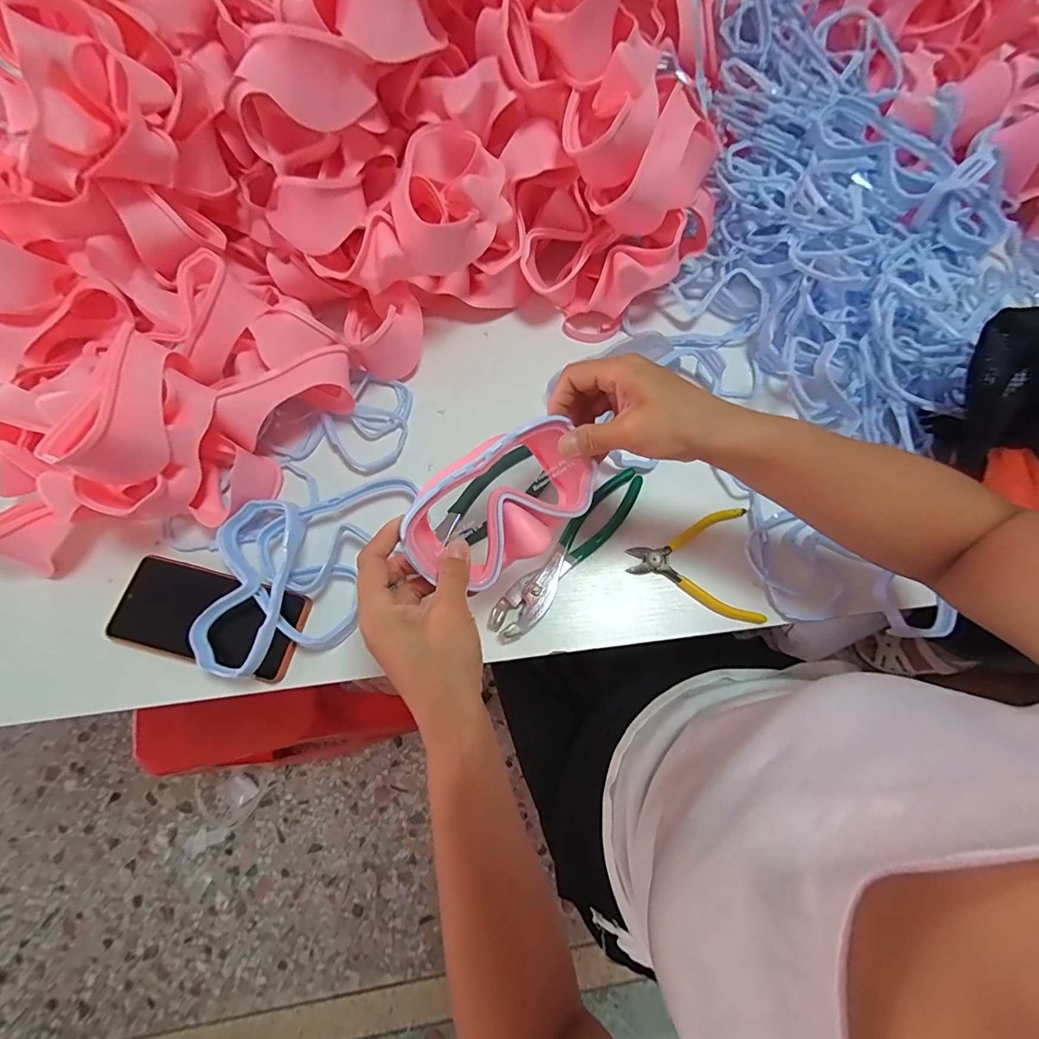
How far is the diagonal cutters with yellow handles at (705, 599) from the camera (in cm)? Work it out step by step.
Opposite edges: (626, 549), (766, 622)
True span ≈ 14.5 cm
Span in pixels = √((766 − 626)² + (622 − 549)²) = 158 px
Focal length ≈ 470 px
Distance = focal length × true span / span in pixels = 470 × 14.5 / 158 = 43.1 cm
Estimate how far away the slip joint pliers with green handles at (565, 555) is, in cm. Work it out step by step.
Opposite edges: (640, 474), (496, 635)
True span ≈ 19.9 cm
Span in pixels = √((640 − 496)² + (635 − 474)²) = 216 px
Distance = focal length × true span / span in pixels = 470 × 19.9 / 216 = 43.3 cm
